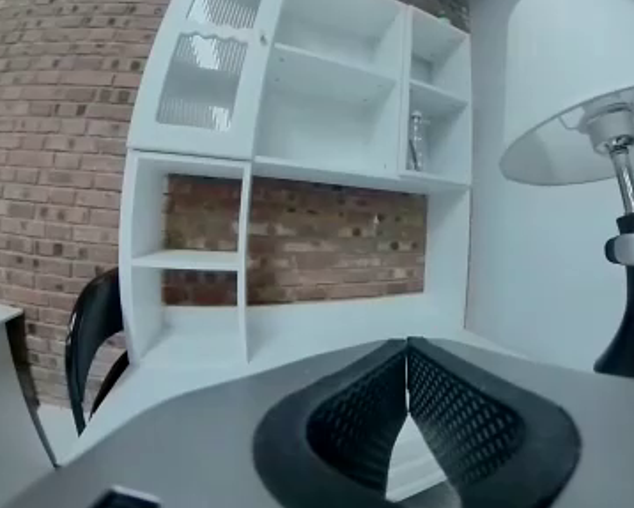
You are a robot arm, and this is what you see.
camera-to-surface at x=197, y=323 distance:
88 cm.
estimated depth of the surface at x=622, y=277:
50 cm.
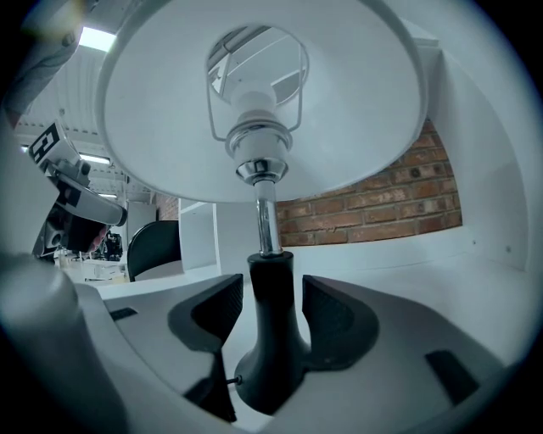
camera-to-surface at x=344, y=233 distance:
42 cm.
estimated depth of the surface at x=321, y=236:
46 cm.
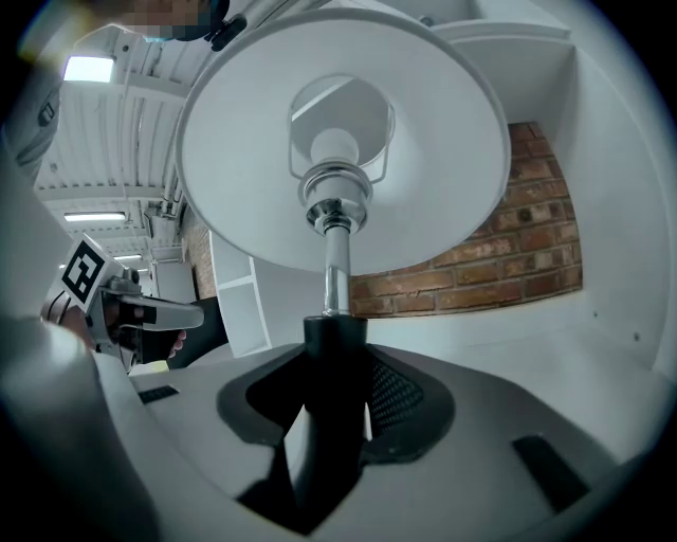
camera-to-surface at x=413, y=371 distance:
6 cm.
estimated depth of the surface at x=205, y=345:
42 cm.
